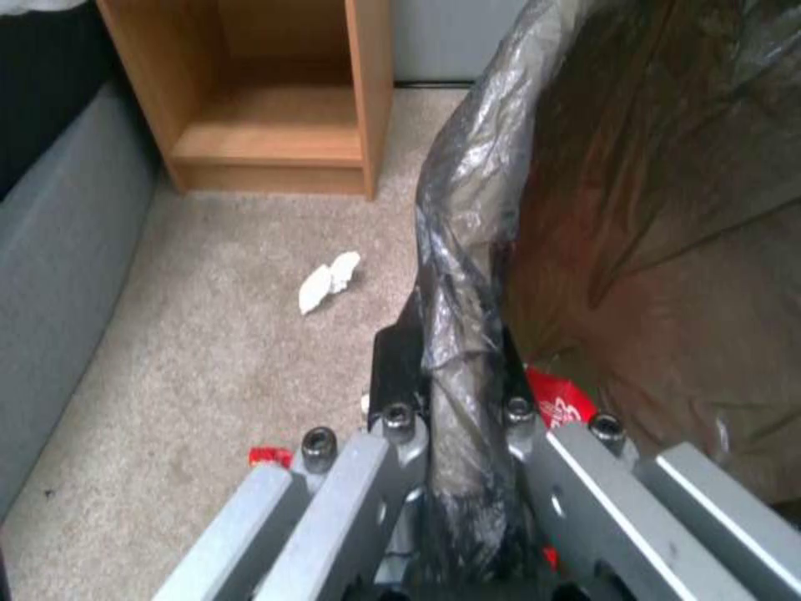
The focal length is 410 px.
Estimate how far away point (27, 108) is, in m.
0.48
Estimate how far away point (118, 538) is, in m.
0.49
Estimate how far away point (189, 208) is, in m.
0.82
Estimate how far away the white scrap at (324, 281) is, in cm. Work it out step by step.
True size ≈ 11.0 cm
Opposite edges: (299, 298), (359, 260)
Size in pixels = √((359 - 299)² + (298 - 260)²) = 71 px
Depth = focal length × true size / size in pixels = 410 × 11.0 / 71 = 63.5 cm
